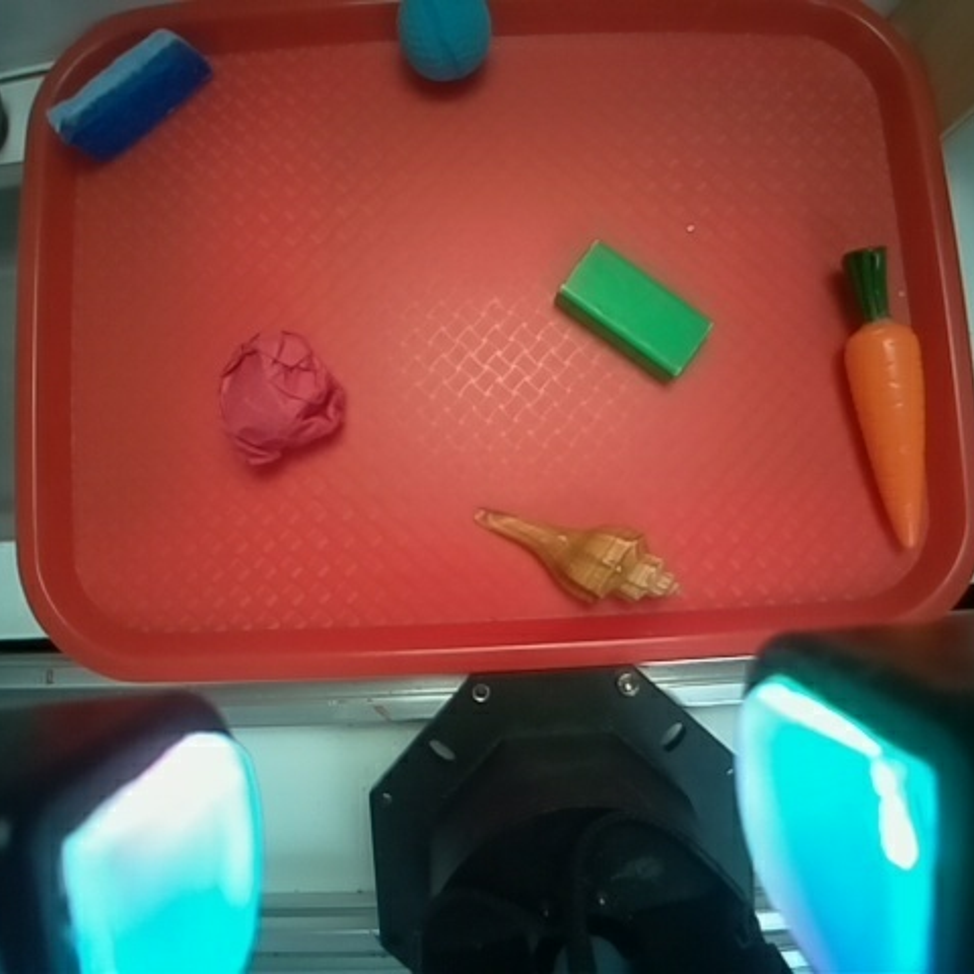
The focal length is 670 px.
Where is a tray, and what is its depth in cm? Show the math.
Position in the image: (500, 646)
Endpoints: (19, 341), (968, 341)
Size in pixels = 968 - 19 = 949 px
Actual size: about 41.4 cm
Depth = focal length * actual size / size in pixels = 670 * 41.4 / 949 = 29.2 cm
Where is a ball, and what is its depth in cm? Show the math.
Position in the image: (441, 37)
Endpoints: (400, 41), (490, 41)
Size in pixels = 490 - 400 = 90 px
Actual size: about 3.8 cm
Depth = focal length * actual size / size in pixels = 670 * 3.8 / 90 = 28.3 cm
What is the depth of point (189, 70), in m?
0.291
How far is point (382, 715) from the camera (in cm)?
28.2
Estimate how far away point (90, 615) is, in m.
0.278
